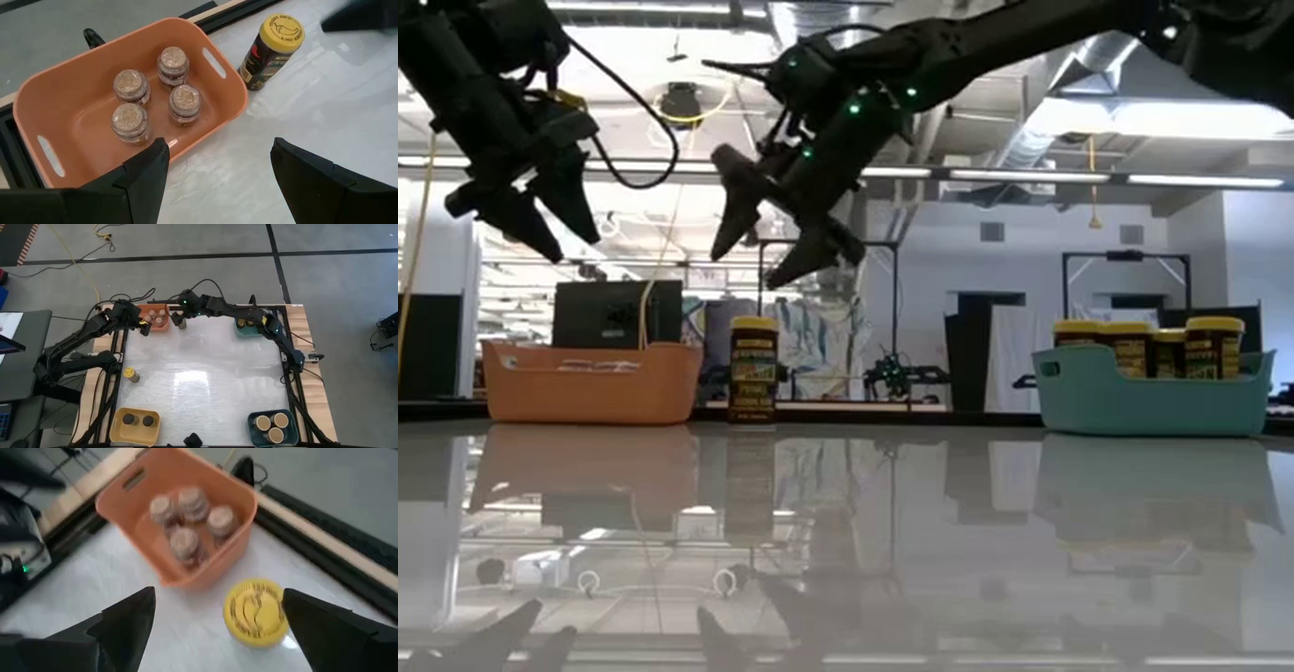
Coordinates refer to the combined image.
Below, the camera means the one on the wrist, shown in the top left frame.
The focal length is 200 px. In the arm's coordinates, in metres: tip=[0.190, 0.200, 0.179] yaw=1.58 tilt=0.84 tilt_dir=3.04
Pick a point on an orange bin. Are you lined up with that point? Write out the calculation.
Orange bin: pixel (75, 87)
Going straight down, the gripper lands at: (193, 189)
Gap right in the image ≈ -0.144 m
Gap up in the image ≈ 0.099 m
Image right, in the arm's axes = (cos(yaw), sin(yaw)) = (cos(1.58), sin(1.58)) = (-0.009, 1.000)
Image up, in the arm's axes = (-sin(yaw), cos(yaw)) = (-1.000, -0.009)
Move = gap right · image right + gap up · image up = -0.144 · (-0.009, 1.000) + 0.099 · (-1.000, -0.009) = (-0.098, -0.145) m
Goal = tip + move = (0.190, 0.200) + (-0.098, -0.145) = (0.092, 0.055) m
Distance to move = √((-0.098)² + (-0.145)²) = 0.175 m
Lined up (within 0.02 m)? 0.175 ≥ 0.02, so no
